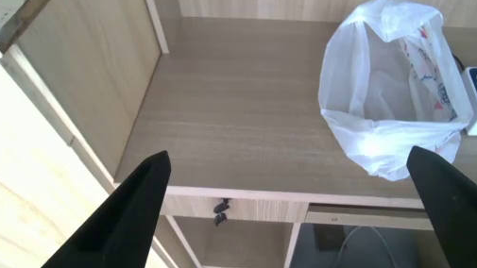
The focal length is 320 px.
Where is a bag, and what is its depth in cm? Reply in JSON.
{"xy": [394, 97], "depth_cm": 58.1}
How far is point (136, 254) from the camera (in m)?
0.10
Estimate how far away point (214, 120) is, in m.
0.56
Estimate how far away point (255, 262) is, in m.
1.01
